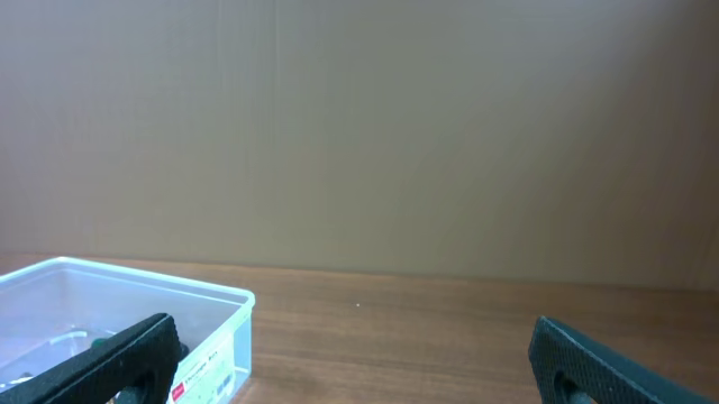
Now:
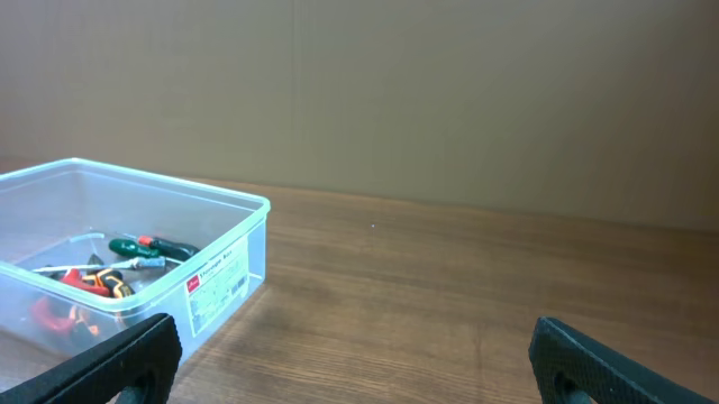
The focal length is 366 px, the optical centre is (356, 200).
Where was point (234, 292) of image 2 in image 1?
[219, 392]
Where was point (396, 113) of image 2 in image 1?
[373, 194]
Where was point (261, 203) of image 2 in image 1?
[246, 297]
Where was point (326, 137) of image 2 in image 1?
[308, 218]
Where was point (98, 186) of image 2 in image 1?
[83, 284]
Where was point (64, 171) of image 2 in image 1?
[51, 270]
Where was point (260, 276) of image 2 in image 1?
[246, 370]
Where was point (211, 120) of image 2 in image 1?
[197, 207]
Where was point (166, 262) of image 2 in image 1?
hidden
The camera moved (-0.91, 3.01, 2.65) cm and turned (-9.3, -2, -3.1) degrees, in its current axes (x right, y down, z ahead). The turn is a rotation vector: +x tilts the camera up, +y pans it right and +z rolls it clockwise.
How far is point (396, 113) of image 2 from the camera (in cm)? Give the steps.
Match in image 1: (373, 194)
Lens distortion: small
Corrected for the turn = (373, 194) rotated by (9.3, 2, 3.1) degrees = (388, 135)
Parallax in y = 135 - 113 = 22 px
Pixels from centre = 135 - 200 = -65 px
Depth = (focal length * move down - pixels from centre * move ahead) / parallax = (366 * 3.01 - (-65) * 2.65) / 22 = (1101.66 - (-172.25)) / 22 = 1273.91 / 22 = 57.9 cm
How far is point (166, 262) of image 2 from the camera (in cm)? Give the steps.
Match in image 1: hidden, so can't triangulate
Estimated depth ~ 41.7 cm
